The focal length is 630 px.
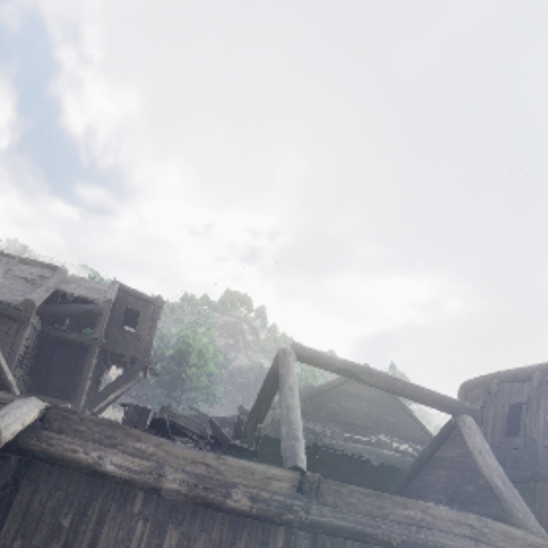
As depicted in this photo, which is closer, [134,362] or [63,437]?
[63,437]

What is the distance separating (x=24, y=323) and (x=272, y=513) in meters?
16.3

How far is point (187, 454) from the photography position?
10.8 metres

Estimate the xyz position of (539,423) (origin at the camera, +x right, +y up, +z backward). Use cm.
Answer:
(718, -396, -1759)

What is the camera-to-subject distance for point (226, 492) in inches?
421

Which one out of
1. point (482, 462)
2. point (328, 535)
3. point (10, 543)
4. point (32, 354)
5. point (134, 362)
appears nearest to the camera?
point (10, 543)

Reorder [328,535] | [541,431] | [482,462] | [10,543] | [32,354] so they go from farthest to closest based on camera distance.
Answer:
[32,354] > [541,431] > [482,462] > [328,535] > [10,543]

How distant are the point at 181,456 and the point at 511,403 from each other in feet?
38.7

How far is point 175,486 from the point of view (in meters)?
10.6

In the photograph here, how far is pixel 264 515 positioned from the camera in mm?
10735

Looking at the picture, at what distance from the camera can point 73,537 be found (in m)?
10.1

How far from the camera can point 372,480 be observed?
63.0 ft

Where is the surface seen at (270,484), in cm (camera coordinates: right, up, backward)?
(-6, -345, -1096)

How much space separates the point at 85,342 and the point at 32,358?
7.43 feet

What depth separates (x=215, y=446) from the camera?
14.2m

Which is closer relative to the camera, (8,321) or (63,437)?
(63,437)

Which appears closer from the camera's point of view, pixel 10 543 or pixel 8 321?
pixel 10 543

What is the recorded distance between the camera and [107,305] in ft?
89.6

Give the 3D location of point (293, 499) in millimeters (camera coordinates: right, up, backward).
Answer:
(327, -3691, -10942)

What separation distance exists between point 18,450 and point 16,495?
65 cm

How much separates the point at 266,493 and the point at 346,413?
20.4 m

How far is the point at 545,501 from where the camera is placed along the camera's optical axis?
16450 millimetres

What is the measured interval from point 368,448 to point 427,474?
10714mm
